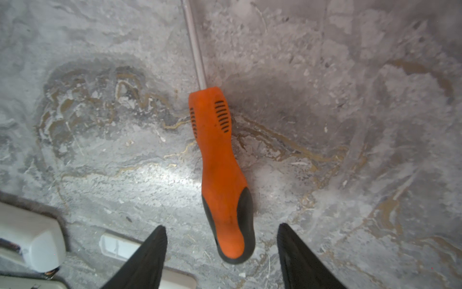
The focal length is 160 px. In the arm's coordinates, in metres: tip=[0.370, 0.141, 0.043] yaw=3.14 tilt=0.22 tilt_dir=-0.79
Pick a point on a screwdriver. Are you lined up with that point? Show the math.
Screwdriver: at (220, 155)
Spot straight below the gripper: (218, 234)
Offset right in the picture ~ 0.000 m
Offset up in the picture ~ 0.044 m
Picture right, in the arm's axes = (cos(yaw), sin(yaw)) = (cos(3.14), sin(3.14)) = (-1.000, 0.002)
Picture up, in the arm's axes = (-sin(yaw), cos(yaw)) = (-0.002, -1.000)
Move = offset right * picture right + offset up * picture up = 0.000 * (-1.000, 0.002) + 0.044 * (-0.002, -1.000) = (0.000, -0.044) m
New position = tip + move = (0.370, 0.141) + (0.000, -0.044) = (0.370, 0.097) m
Distance to move = sqrt(0.000**2 + (-0.044)**2) = 0.044 m
Lined up (within 0.02 m)? 0.044 >= 0.02, so no
